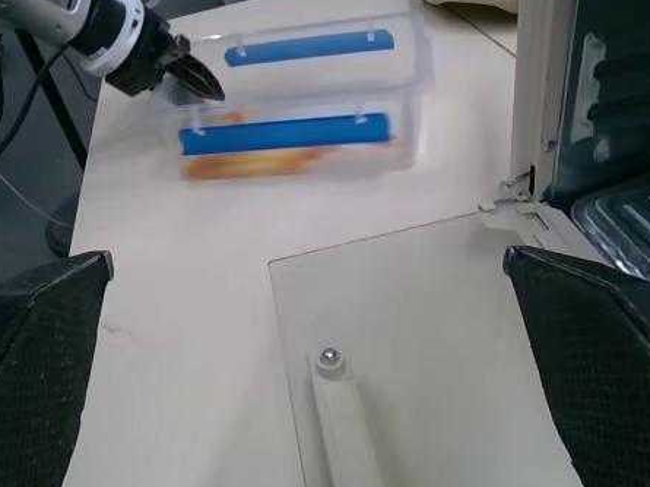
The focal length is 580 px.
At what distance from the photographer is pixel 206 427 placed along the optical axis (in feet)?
0.89

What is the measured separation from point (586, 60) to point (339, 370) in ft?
0.59

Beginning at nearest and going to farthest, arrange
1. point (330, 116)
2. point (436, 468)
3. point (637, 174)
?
point (436, 468) < point (637, 174) < point (330, 116)

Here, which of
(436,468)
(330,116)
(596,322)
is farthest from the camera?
(330,116)

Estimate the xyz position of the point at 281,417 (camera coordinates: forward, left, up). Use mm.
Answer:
(269, 21, -80)

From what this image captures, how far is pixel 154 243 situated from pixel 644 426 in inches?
14.11

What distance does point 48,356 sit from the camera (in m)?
0.07

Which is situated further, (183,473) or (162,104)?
(162,104)

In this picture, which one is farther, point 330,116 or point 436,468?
point 330,116

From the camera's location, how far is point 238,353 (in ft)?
0.99

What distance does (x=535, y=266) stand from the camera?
95 millimetres

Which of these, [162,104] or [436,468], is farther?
[162,104]

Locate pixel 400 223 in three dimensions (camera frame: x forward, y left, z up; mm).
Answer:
(364, -47, 13)

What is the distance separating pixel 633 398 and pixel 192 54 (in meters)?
0.44

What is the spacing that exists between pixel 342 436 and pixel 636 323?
19.0cm

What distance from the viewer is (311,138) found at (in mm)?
408

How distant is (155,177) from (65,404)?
397 mm

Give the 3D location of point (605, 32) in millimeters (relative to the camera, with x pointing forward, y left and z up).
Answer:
(258, -123, 93)

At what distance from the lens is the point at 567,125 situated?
11.29 inches

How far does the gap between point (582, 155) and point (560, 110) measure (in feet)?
0.10

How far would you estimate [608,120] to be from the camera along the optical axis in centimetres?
28.7

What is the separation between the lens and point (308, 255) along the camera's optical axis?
35.5 cm

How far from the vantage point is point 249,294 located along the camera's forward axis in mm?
336
